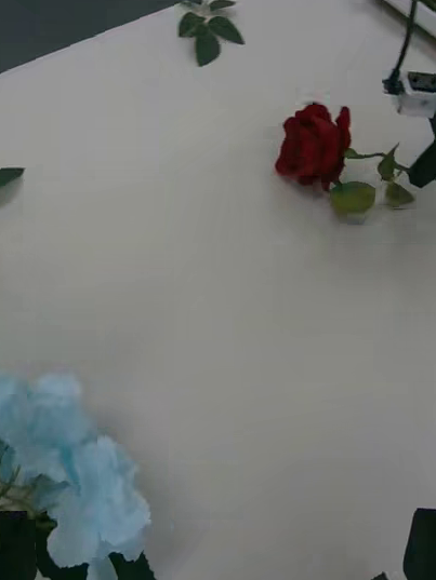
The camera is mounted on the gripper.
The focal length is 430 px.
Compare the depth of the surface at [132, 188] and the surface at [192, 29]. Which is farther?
the surface at [192, 29]
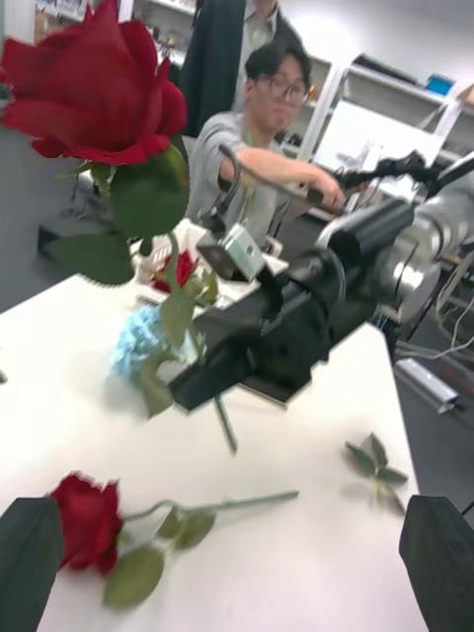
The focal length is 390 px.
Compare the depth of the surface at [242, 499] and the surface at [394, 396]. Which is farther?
the surface at [394, 396]
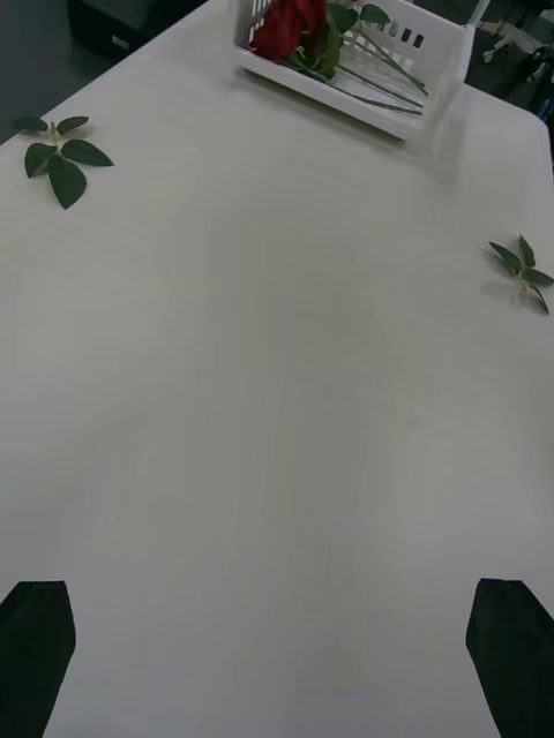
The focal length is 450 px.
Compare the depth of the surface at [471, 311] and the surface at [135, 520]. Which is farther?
the surface at [471, 311]
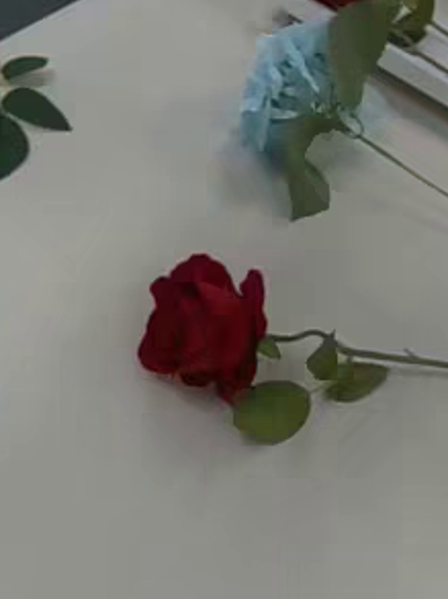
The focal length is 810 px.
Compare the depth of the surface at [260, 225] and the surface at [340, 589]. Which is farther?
the surface at [260, 225]
